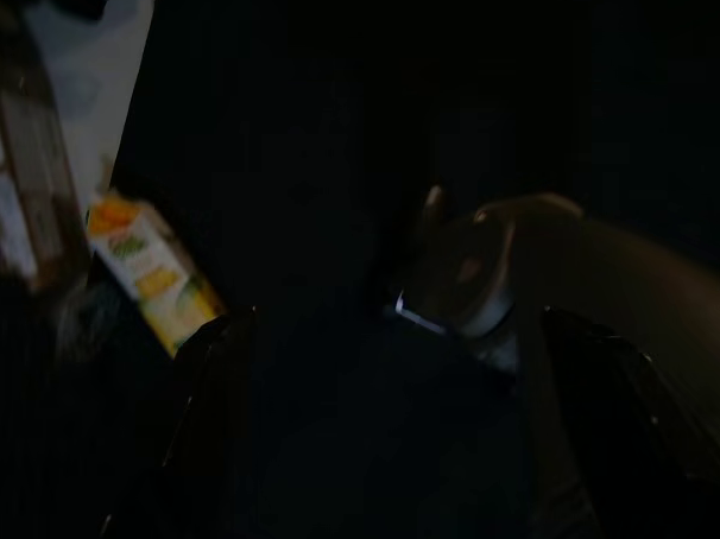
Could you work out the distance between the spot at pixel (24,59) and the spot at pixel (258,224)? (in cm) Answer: 30.4 cm
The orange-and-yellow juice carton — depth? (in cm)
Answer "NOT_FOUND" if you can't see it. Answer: 51.4 cm
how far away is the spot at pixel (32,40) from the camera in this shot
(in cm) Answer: 53.3 cm
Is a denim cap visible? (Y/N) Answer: N
